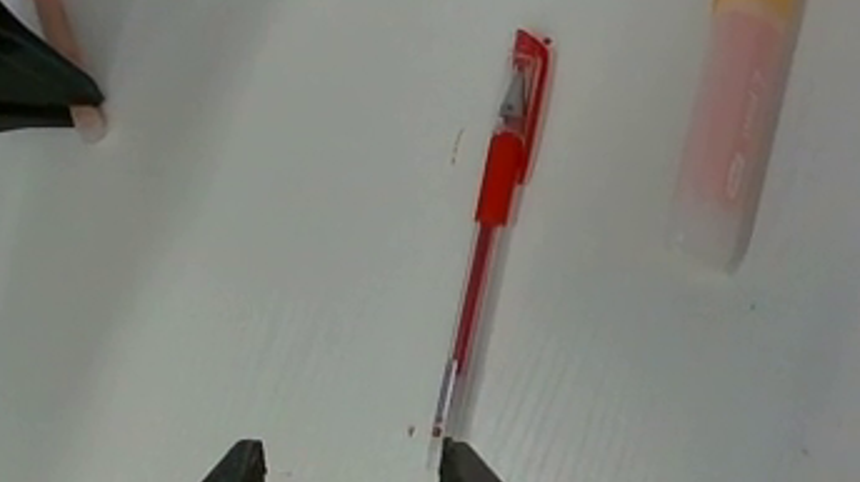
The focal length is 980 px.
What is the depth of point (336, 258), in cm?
34.6
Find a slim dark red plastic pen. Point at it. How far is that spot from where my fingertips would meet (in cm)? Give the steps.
Where the fingertips would meet: at (350, 466), depth ~ 14.9 cm
Slim dark red plastic pen: at (521, 116), depth ~ 31.8 cm
Forward = object depth - fingertip depth = 31.8 - 14.9 = 16.9 cm
Right of the fingertips ~ 5.3 cm
Down from the fingertips ~ -9.0 cm
Total distance = sqrt(forward**2 + right**2 + down**2) = sqrt(16.9**2 + 5.3**2 + (-9.0)**2) = 19.9 cm
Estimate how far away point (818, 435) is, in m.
0.269
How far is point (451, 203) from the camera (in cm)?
32.9
